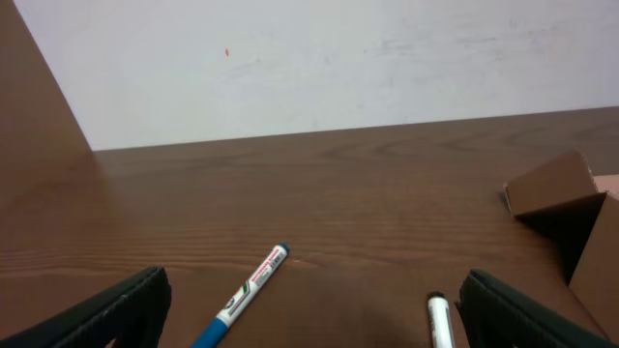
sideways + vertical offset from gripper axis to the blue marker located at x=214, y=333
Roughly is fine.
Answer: Aligning the claw with the blue marker located at x=214, y=333 in the gripper frame takes 0.08 m left and 0.16 m down.
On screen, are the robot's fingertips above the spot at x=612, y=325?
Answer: Yes.
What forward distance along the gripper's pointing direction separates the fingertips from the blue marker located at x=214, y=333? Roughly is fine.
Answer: The fingertips would draw level with the blue marker located at x=214, y=333 after a forward move of 0.10 m.
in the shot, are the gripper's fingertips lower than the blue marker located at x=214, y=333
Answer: No.
